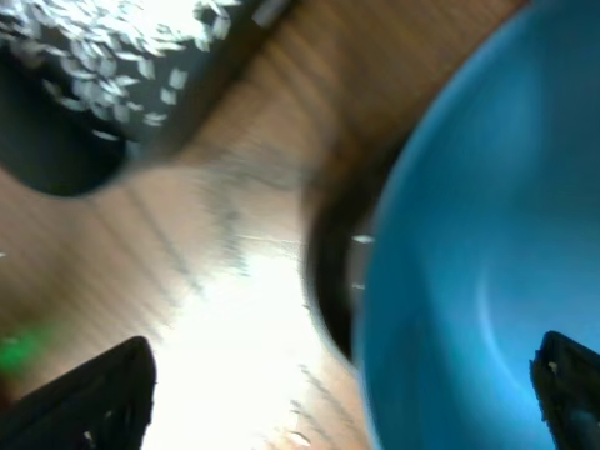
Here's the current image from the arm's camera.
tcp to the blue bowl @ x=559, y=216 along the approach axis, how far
Around 5.9 centimetres.
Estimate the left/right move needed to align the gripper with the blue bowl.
Right: 7.8 centimetres.
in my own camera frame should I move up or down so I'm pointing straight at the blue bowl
Up.
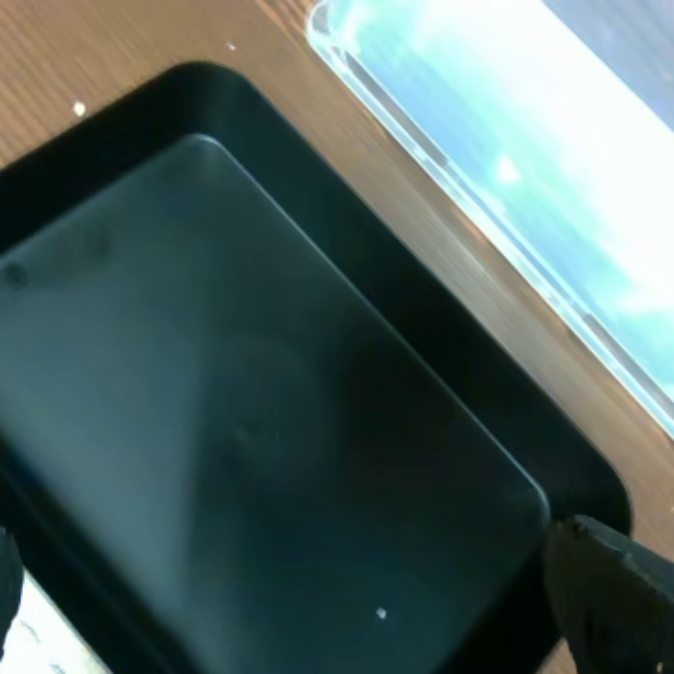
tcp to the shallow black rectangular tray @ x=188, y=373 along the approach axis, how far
Around 15.4 centimetres.
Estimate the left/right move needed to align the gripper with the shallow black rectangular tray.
Left: 3.7 centimetres.
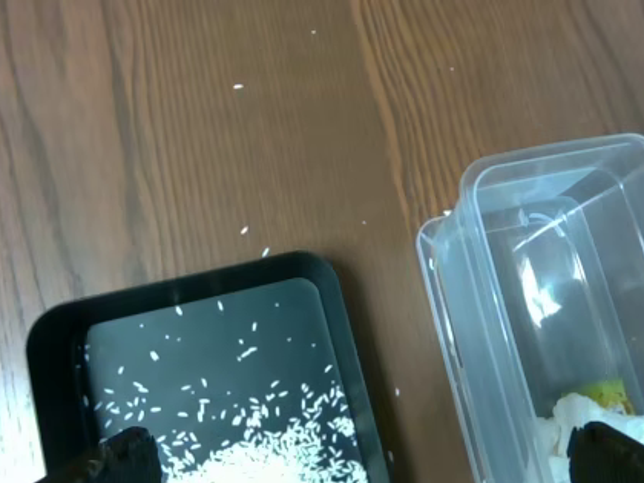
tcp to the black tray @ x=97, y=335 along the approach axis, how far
Around 20.3 centimetres.
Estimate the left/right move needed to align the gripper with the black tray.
Left: 17.2 centimetres.
